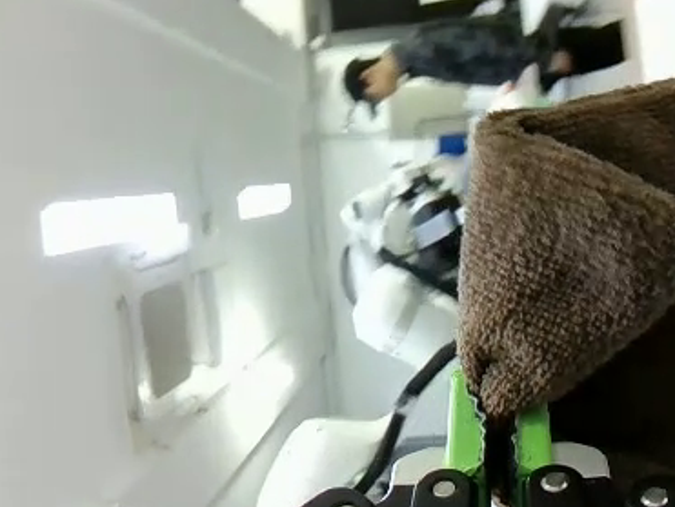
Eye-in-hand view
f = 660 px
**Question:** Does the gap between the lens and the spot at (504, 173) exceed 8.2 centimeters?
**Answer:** yes

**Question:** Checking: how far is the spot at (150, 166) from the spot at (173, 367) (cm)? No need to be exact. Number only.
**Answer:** 96

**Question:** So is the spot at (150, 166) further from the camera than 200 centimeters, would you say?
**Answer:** yes

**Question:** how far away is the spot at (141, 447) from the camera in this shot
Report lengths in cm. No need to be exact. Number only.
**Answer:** 272

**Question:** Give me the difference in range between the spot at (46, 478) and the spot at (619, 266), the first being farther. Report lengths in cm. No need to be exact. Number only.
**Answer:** 198

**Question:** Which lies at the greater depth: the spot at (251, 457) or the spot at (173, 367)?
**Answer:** spot at (251, 457)

